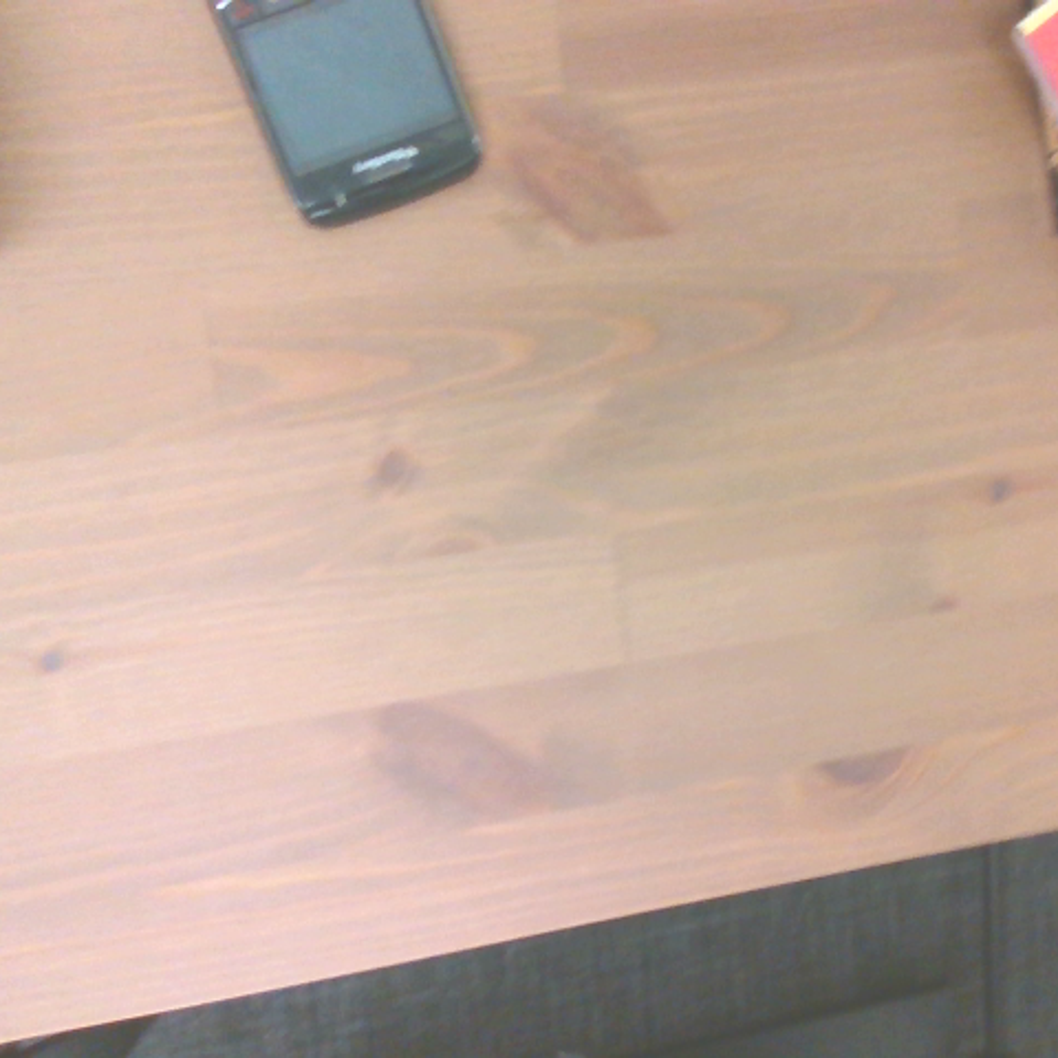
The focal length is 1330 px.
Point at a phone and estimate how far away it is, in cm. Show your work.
Location: (349, 100)
Edge pixels: (261, 121), (441, 49)
Span in the image = √((441 − 261)² + (121 − 49)²) = 194 px
Real span ≈ 5.9 cm
Distance = focal length × real span ÷ span in the image = 1330 × 5.9 ÷ 194 = 40.4 cm
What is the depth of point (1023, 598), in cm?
48.7
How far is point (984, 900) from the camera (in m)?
1.356
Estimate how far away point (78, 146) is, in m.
0.406
